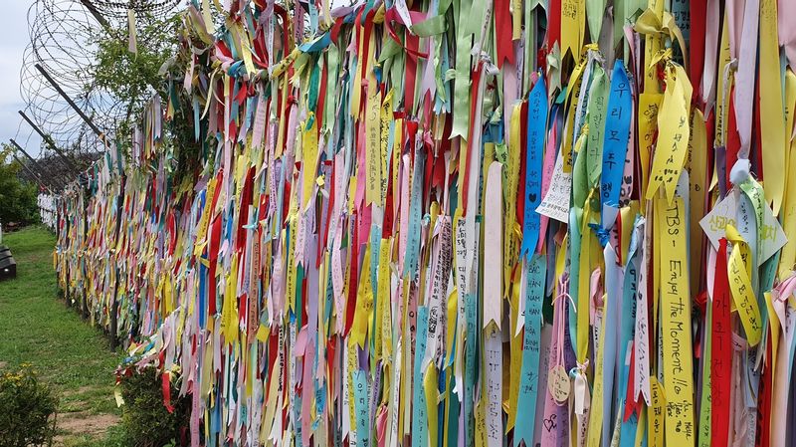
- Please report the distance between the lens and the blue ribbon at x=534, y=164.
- approximately 2.21 m
